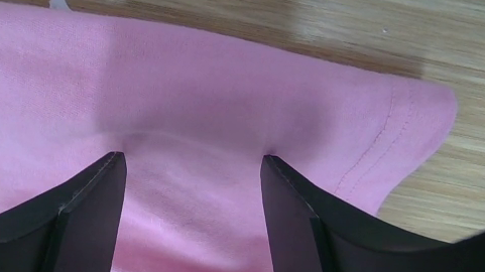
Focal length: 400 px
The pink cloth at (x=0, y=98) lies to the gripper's left.
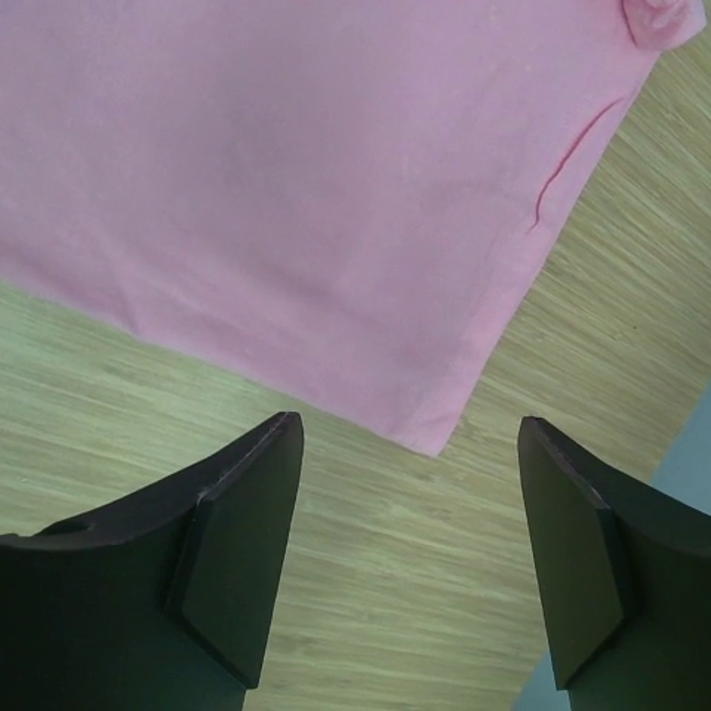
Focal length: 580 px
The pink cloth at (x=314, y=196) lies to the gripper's left.
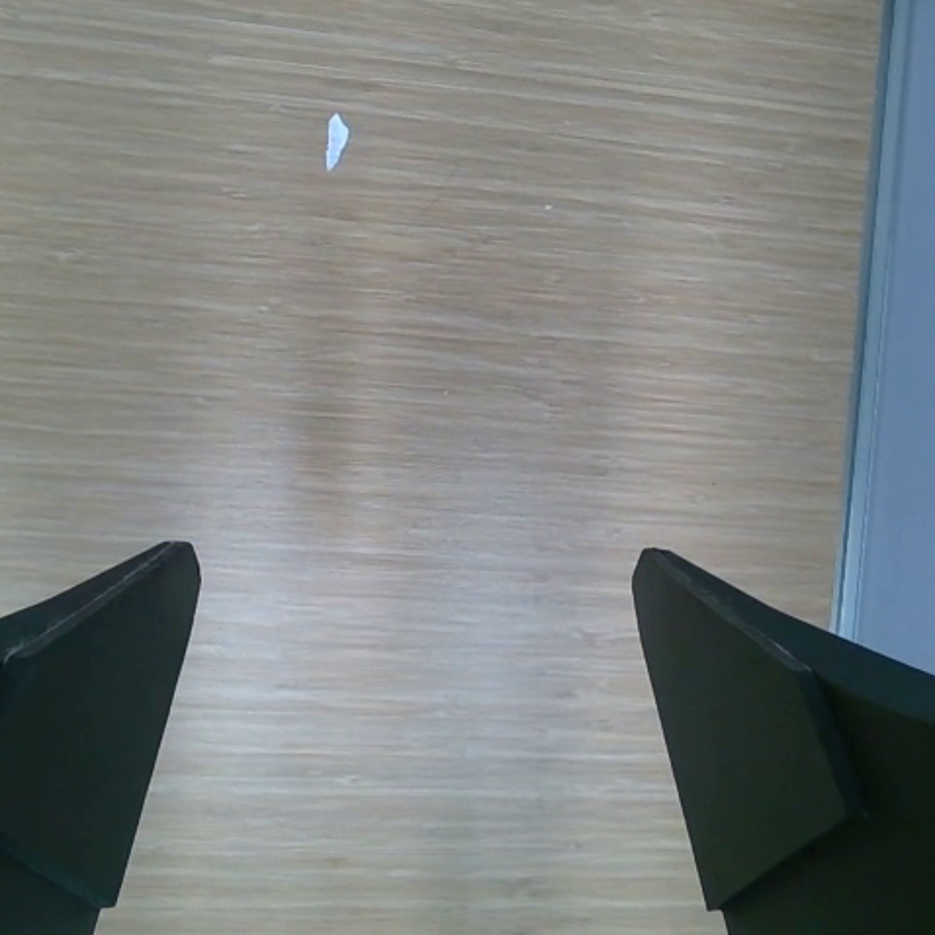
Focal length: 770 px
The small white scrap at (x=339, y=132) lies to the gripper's left.
